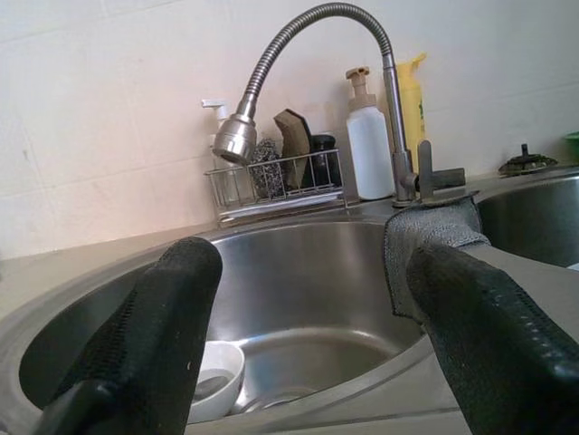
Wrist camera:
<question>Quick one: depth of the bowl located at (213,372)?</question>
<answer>Roughly 45.3 cm.</answer>
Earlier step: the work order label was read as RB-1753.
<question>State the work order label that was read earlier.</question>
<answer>RB-1753</answer>
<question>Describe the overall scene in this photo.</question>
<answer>The photo shows a kitchen sink area with rounded stainless steel basins against a light-coloured wall. A flexible metal faucet arches over the main basin, with cleaning supplies lined up along the back of the counter. Two dark gripper fingers reach in from the bottom of the view.</answer>
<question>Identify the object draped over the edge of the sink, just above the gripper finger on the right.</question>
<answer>It is a grey cloth.</answer>
